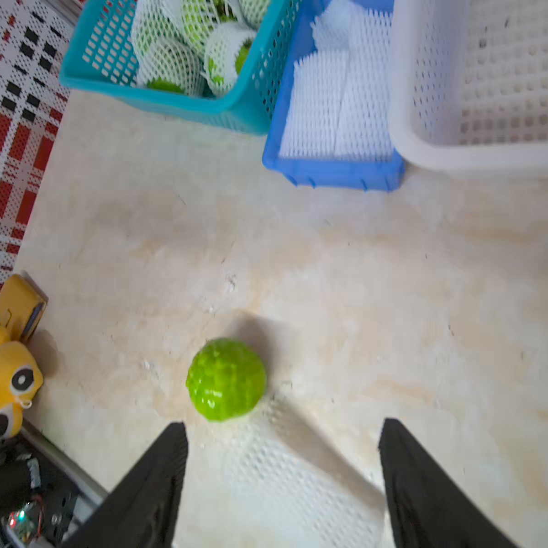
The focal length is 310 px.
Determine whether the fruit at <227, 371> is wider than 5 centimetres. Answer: Yes.
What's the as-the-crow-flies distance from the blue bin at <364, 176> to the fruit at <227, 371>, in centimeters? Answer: 20.3 centimetres.
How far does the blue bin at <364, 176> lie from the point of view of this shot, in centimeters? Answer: 26.6 centimetres.
